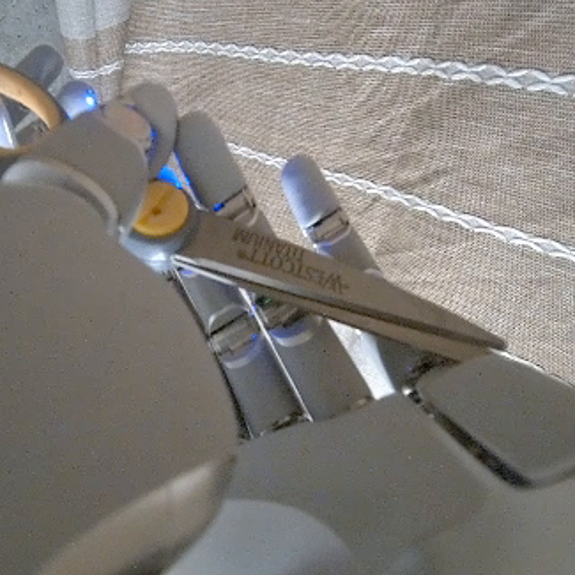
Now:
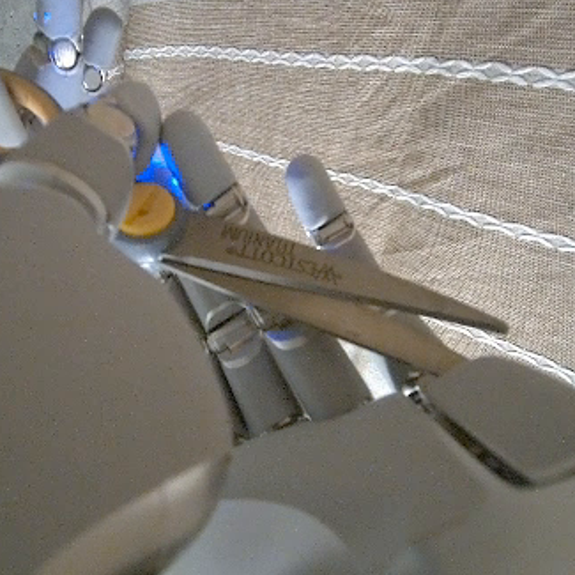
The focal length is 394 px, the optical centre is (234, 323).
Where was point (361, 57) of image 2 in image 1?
[358, 57]
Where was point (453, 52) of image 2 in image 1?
[450, 53]
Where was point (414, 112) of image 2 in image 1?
[408, 113]
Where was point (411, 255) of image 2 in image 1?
[403, 257]
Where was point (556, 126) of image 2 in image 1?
[549, 130]
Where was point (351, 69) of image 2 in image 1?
[348, 69]
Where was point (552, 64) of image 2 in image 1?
[546, 67]
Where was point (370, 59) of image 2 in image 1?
[367, 59]
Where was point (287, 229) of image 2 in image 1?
[284, 228]
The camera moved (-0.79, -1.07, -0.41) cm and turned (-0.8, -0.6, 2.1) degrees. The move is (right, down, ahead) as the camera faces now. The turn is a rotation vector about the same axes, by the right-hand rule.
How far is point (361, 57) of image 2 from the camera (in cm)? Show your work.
Same point in image 1: (358, 57)
Lens distortion: small, but non-square pixels can throw off triangulation
Depth by eye ≈ 39.3 cm
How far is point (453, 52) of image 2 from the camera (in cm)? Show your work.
Same point in image 1: (450, 53)
Lens distortion: small, but non-square pixels can throw off triangulation
Depth by eye ≈ 33.7 cm
